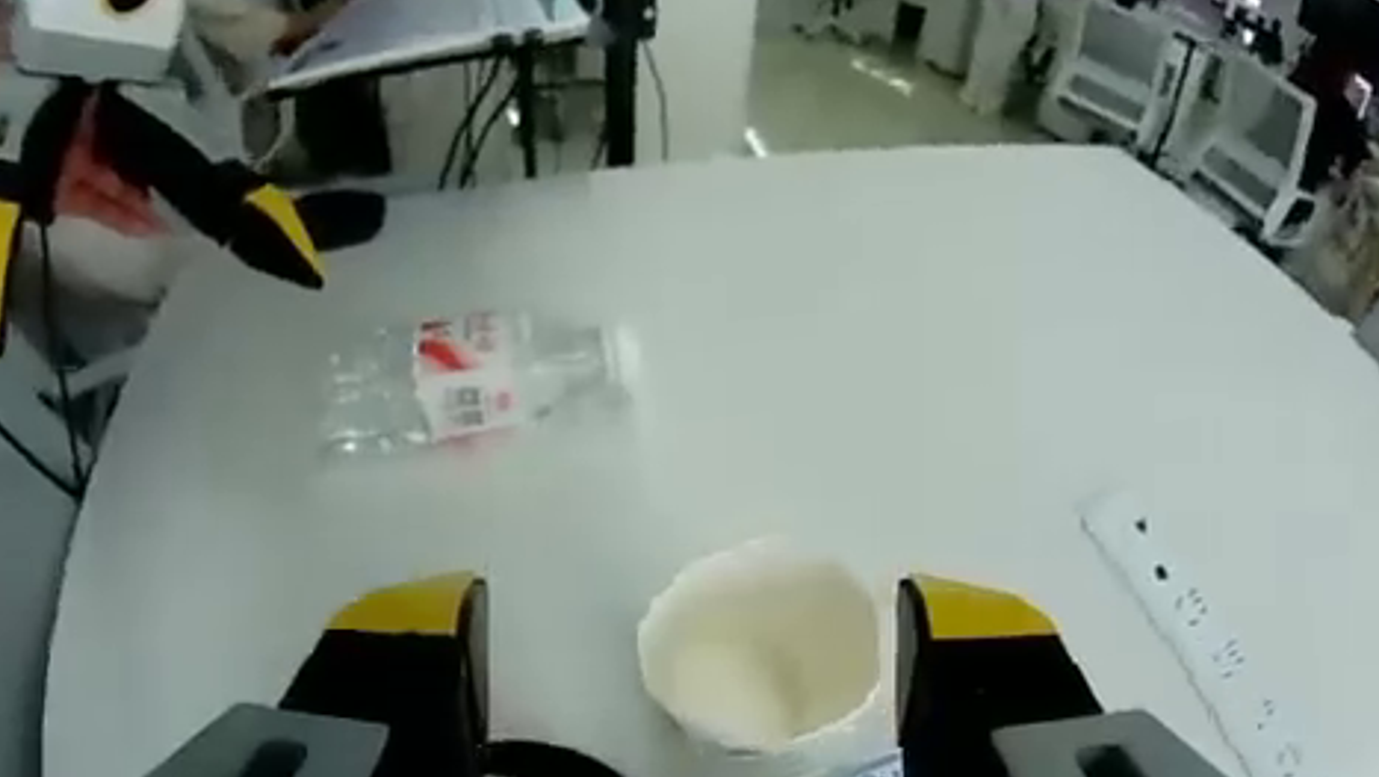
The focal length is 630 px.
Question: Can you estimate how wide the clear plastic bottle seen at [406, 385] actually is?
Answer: The real width of the clear plastic bottle seen at [406, 385] is roughly 5.7 cm.

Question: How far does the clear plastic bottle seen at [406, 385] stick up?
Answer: In this pose, the height of the clear plastic bottle seen at [406, 385] is 5.5 cm.

